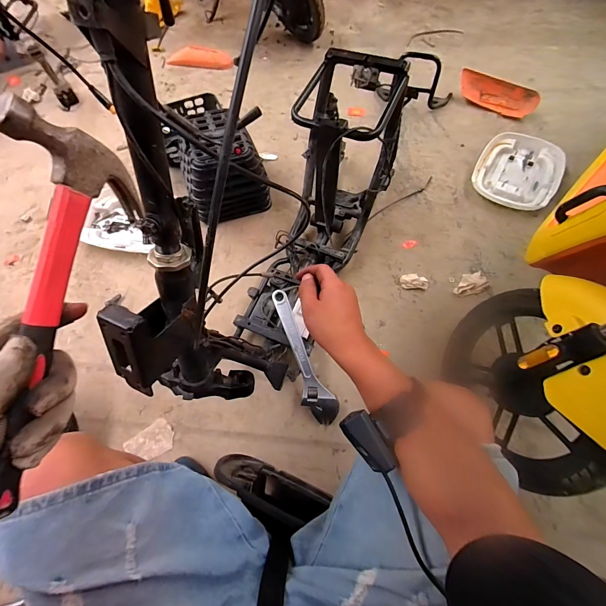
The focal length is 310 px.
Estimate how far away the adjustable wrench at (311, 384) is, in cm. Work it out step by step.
Edge pixels: (271, 294), (332, 421)
Physical span across the line of sight ≈ 37.2 cm
Apparent span = sqrt((332 - 271)^2 + (421 - 294)^2) = 141 px
Distance = focal length * physical span / apparent span = 310 * 37.2 / 141 = 81.8 cm
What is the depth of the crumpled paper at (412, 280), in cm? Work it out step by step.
Edge pixels: (398, 282), (429, 282)
Physical span across the line of sight ≈ 9.8 cm
Apparent span = 429 - 398 = 31 px
Distance = focal length * physical span / apparent span = 310 * 9.8 / 31 = 98.0 cm
